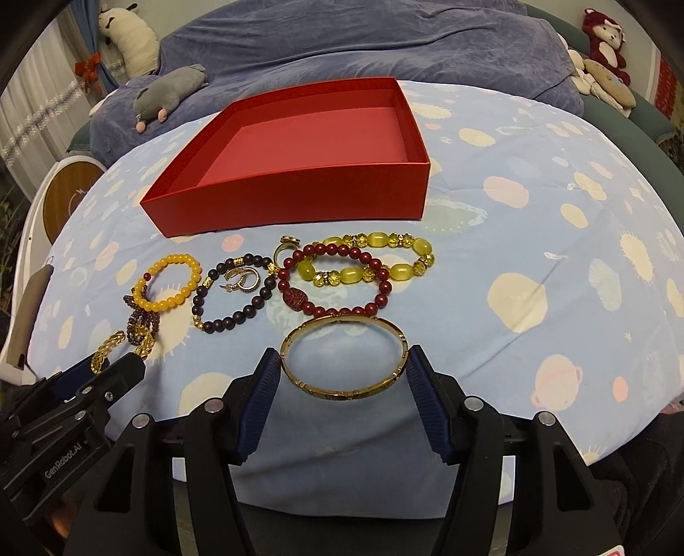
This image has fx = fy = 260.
Q1. Give me the range from the camera to the point at (276, 307). A rough figure will do.
A1. It's roughly 165 millimetres from the lens.

Q2. I want to know how far the point at (370, 110) is from the camera. A rough figure will do.
A2. Close to 307 millimetres.

Q3. Which is the more distant of the point at (504, 384) and the point at (556, 255)?
A3. the point at (556, 255)

Q4. is the point at (286, 506) further away than 55 millimetres from cam
(yes/no)
A4. yes

Q5. how far away is the point at (203, 367) from the point at (276, 307)
A rough figure will do.
A5. approx 64 millimetres

Q6. Estimate depth: the point at (203, 367). A rough figure will do.
A6. It's about 148 millimetres away.

Q7. Distance of the point at (370, 110) relative to the point at (347, 344)? A rough figure will do.
A7. Best guess: 323 millimetres.

Q8. What's the length of the vector from the point at (556, 255) to the point at (286, 506)? A rough figure will do.
A8. I get 246 millimetres.

